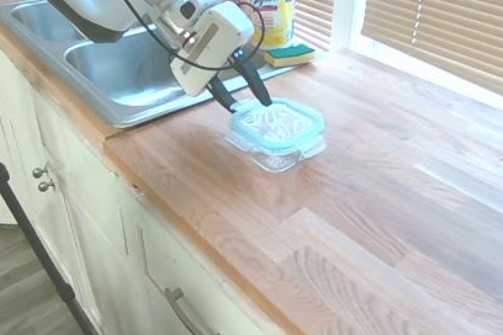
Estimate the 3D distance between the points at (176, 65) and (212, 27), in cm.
12.8
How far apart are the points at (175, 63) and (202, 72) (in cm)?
6.5
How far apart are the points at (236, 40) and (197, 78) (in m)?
0.129
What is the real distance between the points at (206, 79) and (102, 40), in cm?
18.4
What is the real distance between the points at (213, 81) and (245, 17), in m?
0.137
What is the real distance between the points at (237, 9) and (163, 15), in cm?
12.5
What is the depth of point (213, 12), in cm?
74.4
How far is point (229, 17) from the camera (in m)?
0.742
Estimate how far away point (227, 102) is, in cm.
83.4
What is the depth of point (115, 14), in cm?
72.0
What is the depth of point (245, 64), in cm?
77.8
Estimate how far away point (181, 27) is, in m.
0.782
